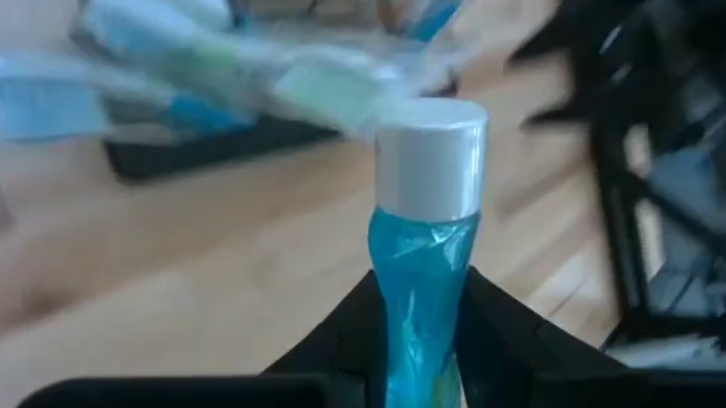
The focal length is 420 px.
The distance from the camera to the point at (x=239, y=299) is twenty-five centimetres.
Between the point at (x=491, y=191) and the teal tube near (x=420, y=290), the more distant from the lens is the point at (x=491, y=191).
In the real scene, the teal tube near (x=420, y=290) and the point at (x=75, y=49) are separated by twenty-one centimetres, point to point.
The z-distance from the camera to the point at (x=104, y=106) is twenty-one centimetres.
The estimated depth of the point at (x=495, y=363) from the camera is seven centimetres.
